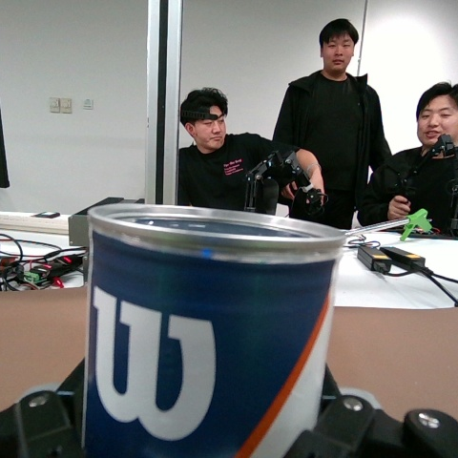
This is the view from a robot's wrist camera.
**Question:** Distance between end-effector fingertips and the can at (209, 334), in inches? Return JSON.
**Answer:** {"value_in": 3.6}

